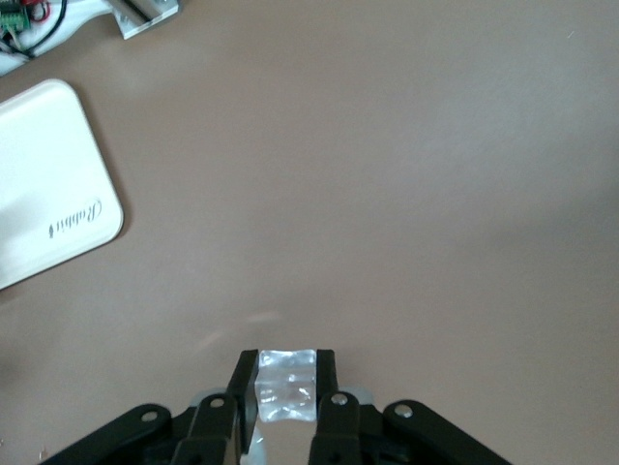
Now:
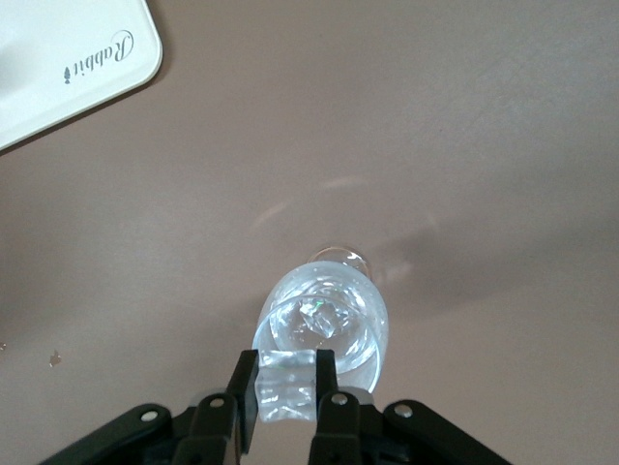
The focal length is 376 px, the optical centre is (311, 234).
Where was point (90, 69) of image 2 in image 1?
[68, 227]
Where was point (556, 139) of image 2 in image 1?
[426, 285]
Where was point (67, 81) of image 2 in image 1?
[51, 236]
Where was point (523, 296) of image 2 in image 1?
hidden
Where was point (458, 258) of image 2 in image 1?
[356, 376]
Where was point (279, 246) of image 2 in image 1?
[217, 365]
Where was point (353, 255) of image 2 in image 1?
hidden
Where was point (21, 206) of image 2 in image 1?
[16, 331]
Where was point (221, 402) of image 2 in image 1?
on the gripper
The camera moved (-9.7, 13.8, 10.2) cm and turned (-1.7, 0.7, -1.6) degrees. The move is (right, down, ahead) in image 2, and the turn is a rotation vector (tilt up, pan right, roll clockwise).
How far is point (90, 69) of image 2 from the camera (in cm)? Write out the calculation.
Match in image 1: (68, 227)
Lens distortion: small
With the camera's turn undone = (68, 227) rotated by (1.7, -0.7, 1.6) degrees = (62, 209)
Disparity in y = 209 - 69 = 140 px
Pixels from centre = 209 - 234 = -25 px
Depth = (focal length · move down - pixels from centre · move ahead) / disparity = (376 · 13.8 - (-25) · 10.2) / 140 = (5188.8 - (-255)) / 140 = 5443.8 / 140 = 38.9 cm
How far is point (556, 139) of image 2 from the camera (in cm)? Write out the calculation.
Match in image 1: (426, 285)
Lens distortion: small
With the camera's turn undone = (426, 285) rotated by (1.7, -0.7, 1.6) degrees = (419, 277)
Disparity in y = 277 - 139 = 138 px
Pixels from centre = 277 - 234 = 43 px
Depth = (focal length · move down - pixels from centre · move ahead) / disparity = (376 · 13.8 - 43 · 10.2) / 138 = (5188.8 - 438.6) / 138 = 4750.2 / 138 = 34.4 cm
